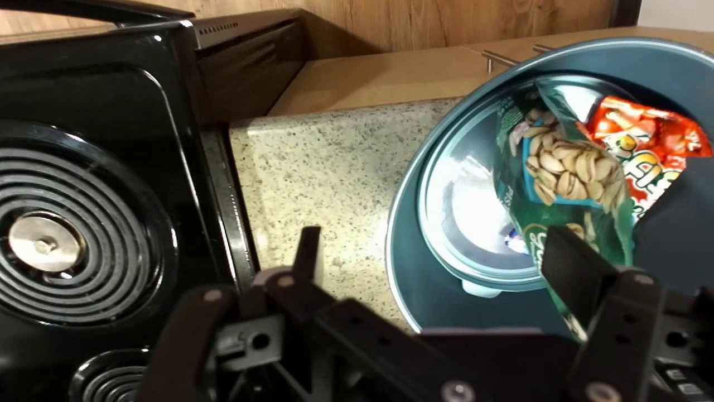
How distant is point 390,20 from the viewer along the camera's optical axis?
3.712 ft

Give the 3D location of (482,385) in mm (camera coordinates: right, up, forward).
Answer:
(21, -32, 71)

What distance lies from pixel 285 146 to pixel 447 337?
0.34m

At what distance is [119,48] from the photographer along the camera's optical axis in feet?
1.02

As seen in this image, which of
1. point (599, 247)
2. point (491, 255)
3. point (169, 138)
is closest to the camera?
point (599, 247)

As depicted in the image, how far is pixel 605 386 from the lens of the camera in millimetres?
69

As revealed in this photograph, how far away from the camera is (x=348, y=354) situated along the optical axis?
0.273 feet

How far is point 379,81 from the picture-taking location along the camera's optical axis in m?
0.72

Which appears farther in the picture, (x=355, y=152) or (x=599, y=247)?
(x=355, y=152)

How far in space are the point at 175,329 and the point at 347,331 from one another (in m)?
0.04

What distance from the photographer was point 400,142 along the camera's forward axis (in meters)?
0.41

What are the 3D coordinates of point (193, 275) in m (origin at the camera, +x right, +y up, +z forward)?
(-0.165, -0.073, 0.406)

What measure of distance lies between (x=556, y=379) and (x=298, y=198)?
368mm

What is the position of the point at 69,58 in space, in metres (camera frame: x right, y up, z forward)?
(-0.223, 0.110, 0.315)

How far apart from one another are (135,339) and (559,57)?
18.77 inches

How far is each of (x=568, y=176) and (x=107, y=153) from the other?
0.35 m

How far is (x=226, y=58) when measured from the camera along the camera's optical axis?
435 mm

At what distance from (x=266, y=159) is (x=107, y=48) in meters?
0.16

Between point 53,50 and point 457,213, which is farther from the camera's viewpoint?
point 457,213

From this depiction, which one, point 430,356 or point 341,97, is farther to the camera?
point 341,97

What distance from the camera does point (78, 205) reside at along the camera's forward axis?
363 millimetres

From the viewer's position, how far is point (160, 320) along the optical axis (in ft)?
1.42

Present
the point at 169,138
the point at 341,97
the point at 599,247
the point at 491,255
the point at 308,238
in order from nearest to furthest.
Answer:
1. the point at 308,238
2. the point at 599,247
3. the point at 169,138
4. the point at 491,255
5. the point at 341,97
